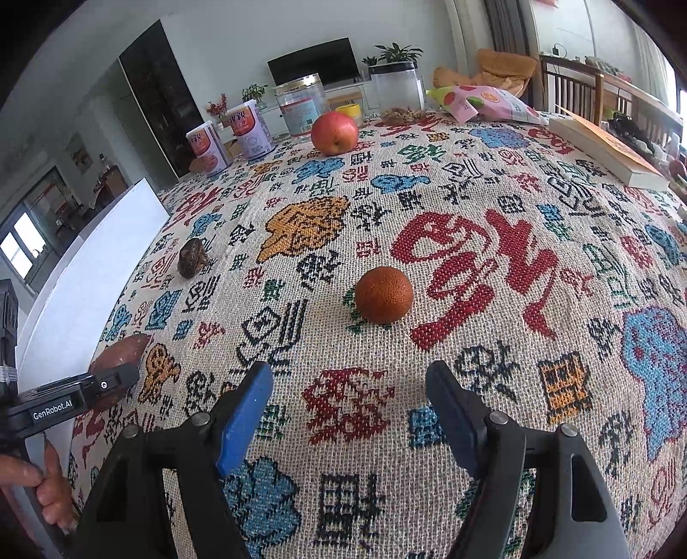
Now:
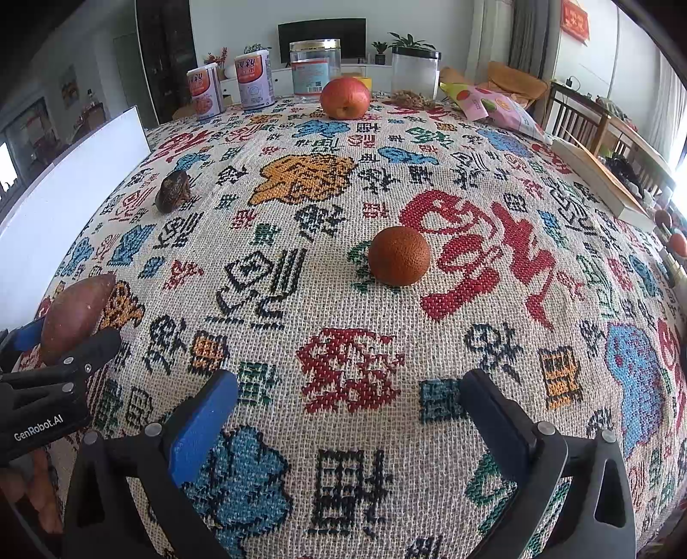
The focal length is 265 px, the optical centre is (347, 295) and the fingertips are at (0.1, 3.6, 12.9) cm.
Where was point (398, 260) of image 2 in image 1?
[379, 301]
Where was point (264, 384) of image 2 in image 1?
[277, 422]
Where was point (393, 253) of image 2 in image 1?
[374, 296]
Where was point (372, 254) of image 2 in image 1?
[358, 298]
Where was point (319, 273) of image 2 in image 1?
[318, 320]
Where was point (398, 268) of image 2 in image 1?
[380, 309]
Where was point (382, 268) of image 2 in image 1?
[366, 311]
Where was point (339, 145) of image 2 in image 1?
[335, 185]
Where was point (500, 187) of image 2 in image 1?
[492, 192]
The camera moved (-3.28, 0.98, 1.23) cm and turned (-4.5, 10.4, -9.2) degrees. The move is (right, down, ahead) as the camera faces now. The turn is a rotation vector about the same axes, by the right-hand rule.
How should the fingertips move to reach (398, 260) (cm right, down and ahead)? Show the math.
Same point in image 1: (379, 301)
Lens distortion: small
With the camera's turn undone = (379, 301) rotated by (4.5, -10.4, 9.2) degrees = (331, 281)
Disparity in x = 331 - 398 = -67 px
Pixels from centre = 331 - 347 = -16 px
Depth = (focal length * move right - pixels from centre * move ahead) / disparity = (265 * (-3.28) - (-16) * 1.23) / (-67) = (-869.2 - (-19.68)) / (-67) = -849.52 / (-67) = 12.7 cm
Right of the camera = (x - centre x) * depth / focal length = (398 - 347) * 12.7 / 265 = 2.4 cm
Down from the camera = (y - centre y) * depth / focal length = (260 - 295) * 12.7 / 265 = -1.7 cm
Offset = (right, down, depth) - fingertips = (2.4, -1.7, 12.7) - (0.1, 3.6, 12.9) = (2.3, -5.3, -0.2) cm
If I closed now, would that point be between the fingertips? no
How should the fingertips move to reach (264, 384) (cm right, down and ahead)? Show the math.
Same point in image 1: (277, 422)
Lens distortion: too large to triangulate
Depth by eye ≈ 11.1 cm
Right of the camera ≈ -3.8 cm
Down from the camera ≈ 4.0 cm
Offset = (right, down, depth) - fingertips = (-3.8, 4.0, 11.1) - (0.1, 3.6, 12.9) = (-3.9, 0.4, -1.8) cm
If I closed now, would that point be between the fingertips? maybe
